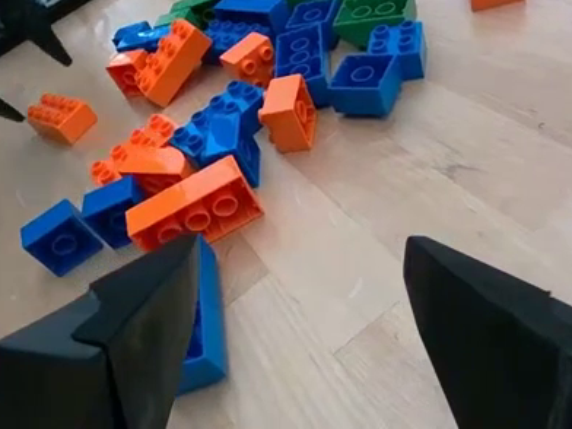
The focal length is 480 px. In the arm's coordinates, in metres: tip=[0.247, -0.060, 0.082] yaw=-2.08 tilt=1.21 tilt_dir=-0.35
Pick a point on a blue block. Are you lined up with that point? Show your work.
Blue block: at (62, 241)
Going straight down, the gripper lands at: (400, 399)
Error right in the picture ≈ -0.167 m
Error up in the picture ≈ 0.104 m
Picture right, in the arm's axes = (cos(yaw), sin(yaw)) = (cos(-2.08), sin(-2.08)) = (-0.487, -0.873)
Picture up, in the arm's axes = (-sin(yaw), cos(yaw)) = (0.873, -0.487)
Move = error right * picture right + error up * picture up = -0.167 * (-0.487, -0.873) + 0.104 * (0.873, -0.487) = (0.172, 0.095) m
New position = tip + move = (0.247, -0.060) + (0.172, 0.095) = (0.419, 0.035) m
Length of the move = sqrt(0.172^2 + 0.095^2) = 0.196 m
Lined up (within 0.02 m)? 0.196 >= 0.02, so no
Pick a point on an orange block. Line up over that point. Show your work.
Orange block: at (207, 205)
Going straight down, the gripper lands at: (400, 399)
Error right in the picture ≈ -0.072 m
Error up in the picture ≈ 0.098 m
Picture right, in the arm's axes = (cos(yaw), sin(yaw)) = (cos(-2.08), sin(-2.08)) = (-0.487, -0.873)
Picture up, in the arm's axes = (-sin(yaw), cos(yaw)) = (0.873, -0.487)
Move = error right * picture right + error up * picture up = -0.072 * (-0.487, -0.873) + 0.098 * (0.873, -0.487) = (0.121, 0.015) m
New position = tip + move = (0.247, -0.060) + (0.121, 0.015) = (0.368, -0.045) m
Length of the move = sqrt(0.121^2 + 0.015^2) = 0.122 m
Lined up to begin with (within 0.02 m)? 0.122 >= 0.02, so no
